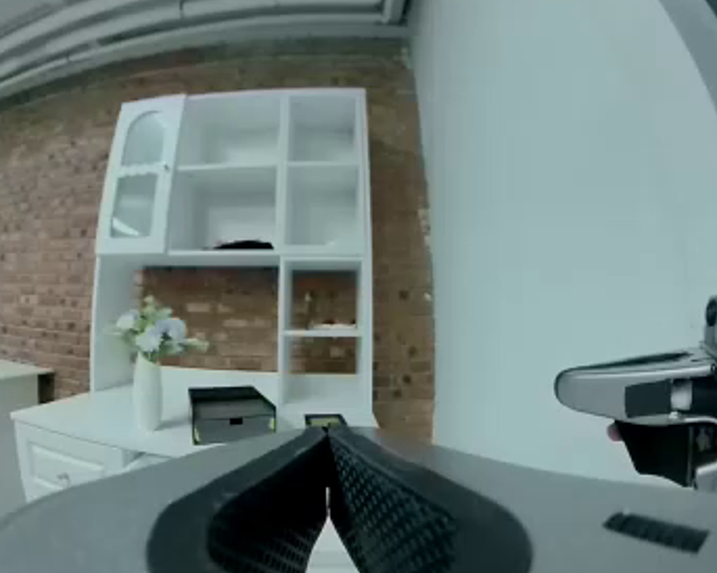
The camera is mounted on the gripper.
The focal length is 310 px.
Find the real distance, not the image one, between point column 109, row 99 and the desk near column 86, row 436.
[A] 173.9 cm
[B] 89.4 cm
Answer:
A
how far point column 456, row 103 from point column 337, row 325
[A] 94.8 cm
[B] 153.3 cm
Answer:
A
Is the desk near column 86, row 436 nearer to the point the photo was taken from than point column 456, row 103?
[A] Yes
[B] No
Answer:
A
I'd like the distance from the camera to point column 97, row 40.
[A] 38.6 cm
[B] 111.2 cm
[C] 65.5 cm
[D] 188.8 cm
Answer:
B
